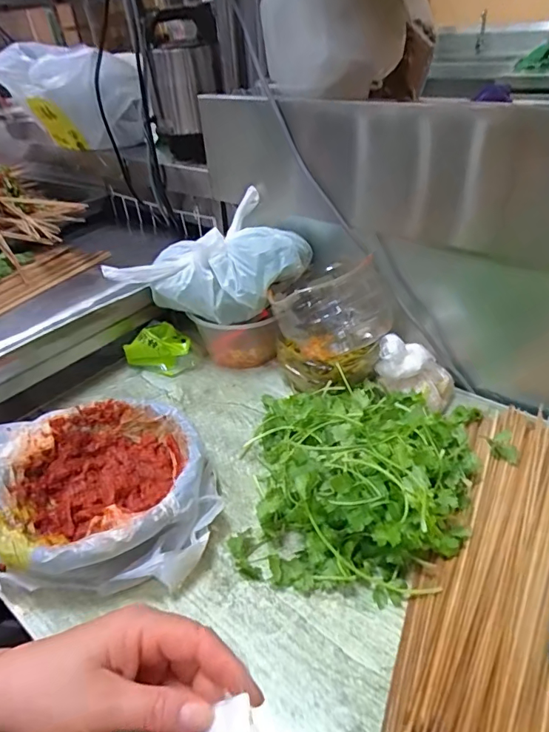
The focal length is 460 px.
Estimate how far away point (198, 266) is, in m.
0.616
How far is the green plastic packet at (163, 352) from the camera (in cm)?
72.5
